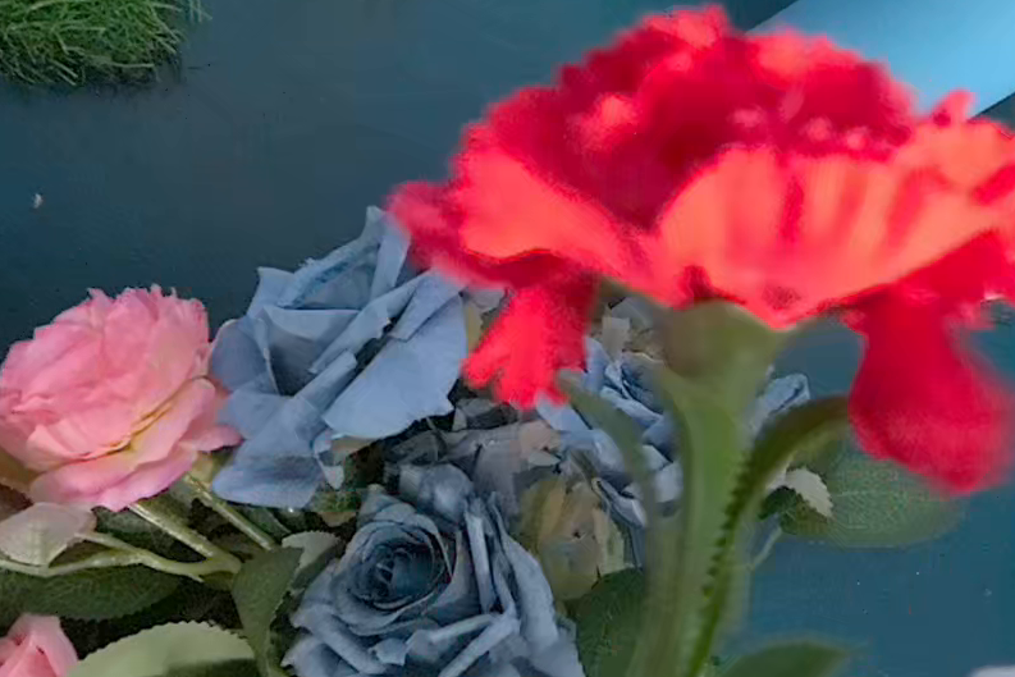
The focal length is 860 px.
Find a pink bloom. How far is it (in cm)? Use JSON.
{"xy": [103, 401], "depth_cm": 21.4}
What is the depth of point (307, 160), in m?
0.323
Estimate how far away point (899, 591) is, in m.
0.490
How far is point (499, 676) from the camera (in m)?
0.216
